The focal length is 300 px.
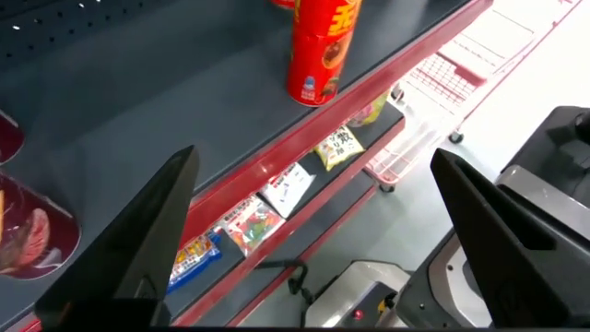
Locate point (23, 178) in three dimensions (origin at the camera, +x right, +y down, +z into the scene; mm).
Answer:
(-273, 7, 304)

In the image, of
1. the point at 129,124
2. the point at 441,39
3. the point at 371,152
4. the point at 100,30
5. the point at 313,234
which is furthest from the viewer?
the point at 313,234

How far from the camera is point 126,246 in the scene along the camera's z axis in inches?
3.09

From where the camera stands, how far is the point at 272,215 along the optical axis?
2.381 feet

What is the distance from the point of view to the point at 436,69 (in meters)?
0.82

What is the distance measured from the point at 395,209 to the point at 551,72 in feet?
4.88

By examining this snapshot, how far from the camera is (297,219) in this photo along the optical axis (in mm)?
763

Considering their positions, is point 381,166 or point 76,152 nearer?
point 76,152

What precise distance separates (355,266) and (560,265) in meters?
1.00

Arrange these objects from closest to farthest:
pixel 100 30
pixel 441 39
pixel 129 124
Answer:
1. pixel 129 124
2. pixel 100 30
3. pixel 441 39

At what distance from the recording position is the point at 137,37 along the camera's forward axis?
0.42 metres

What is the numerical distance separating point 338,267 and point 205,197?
102.1 centimetres

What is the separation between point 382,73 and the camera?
423mm

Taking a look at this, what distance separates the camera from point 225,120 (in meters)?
0.36

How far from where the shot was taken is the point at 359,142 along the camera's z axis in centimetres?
87.2

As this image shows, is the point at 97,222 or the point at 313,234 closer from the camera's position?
the point at 97,222

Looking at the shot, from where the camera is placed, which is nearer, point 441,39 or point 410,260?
point 441,39

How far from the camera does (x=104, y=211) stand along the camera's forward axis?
292mm

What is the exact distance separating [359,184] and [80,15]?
106.7 cm

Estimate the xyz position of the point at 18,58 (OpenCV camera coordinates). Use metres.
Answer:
(-0.343, -0.142, 0.376)

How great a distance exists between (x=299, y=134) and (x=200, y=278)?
1.465ft

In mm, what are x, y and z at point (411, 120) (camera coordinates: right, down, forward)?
(582, -251, 1474)
